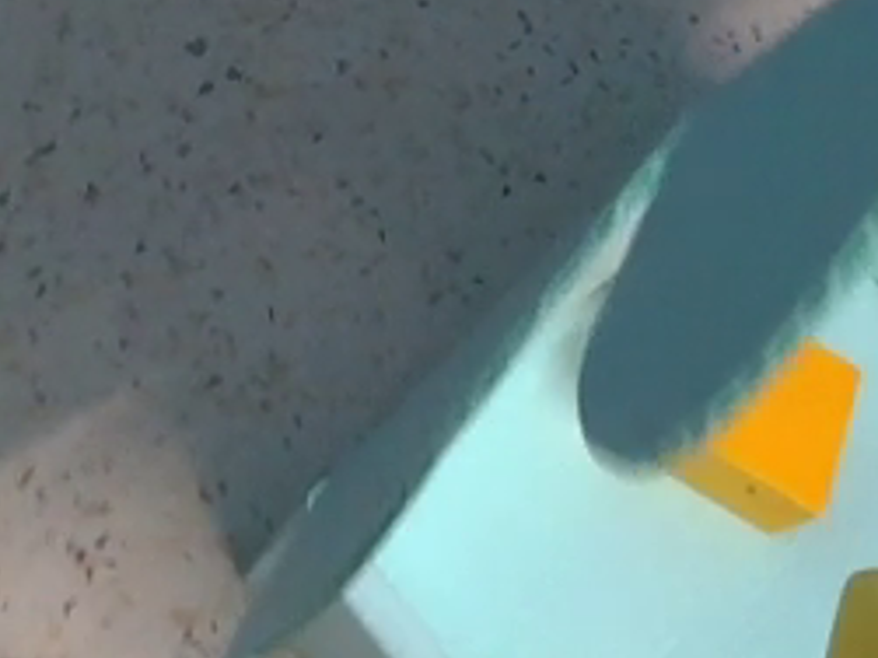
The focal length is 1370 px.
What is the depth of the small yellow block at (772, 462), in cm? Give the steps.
Actual size ≈ 3.4 cm
Endpoints: (724, 506), (859, 385)
Size in the image = √((859 − 724)² + (506 − 385)²) = 181 px
Distance = focal length × actual size ÷ size in the image = 1370 × 3.4 ÷ 181 = 25.7 cm
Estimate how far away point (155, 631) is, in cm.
21.1
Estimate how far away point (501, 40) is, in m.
0.286
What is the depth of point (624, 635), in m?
0.230
